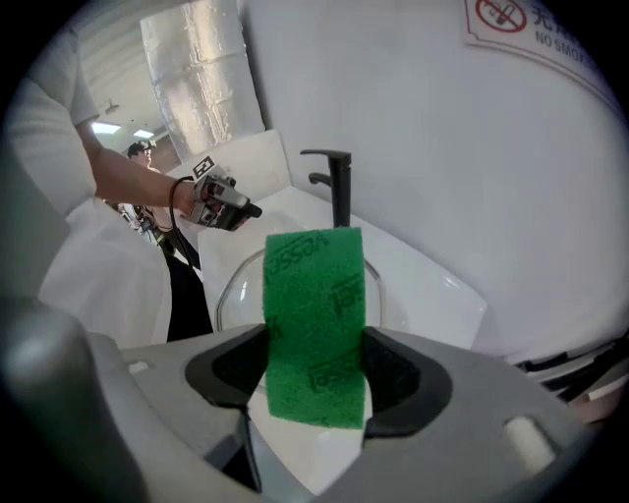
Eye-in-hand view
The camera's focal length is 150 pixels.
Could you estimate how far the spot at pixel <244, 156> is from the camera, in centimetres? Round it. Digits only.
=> 46
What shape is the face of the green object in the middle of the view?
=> Rectangular
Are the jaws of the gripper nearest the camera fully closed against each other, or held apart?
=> Held apart, gripping an object
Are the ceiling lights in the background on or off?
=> On
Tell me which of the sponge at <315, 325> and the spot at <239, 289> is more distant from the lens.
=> spot at <239, 289>
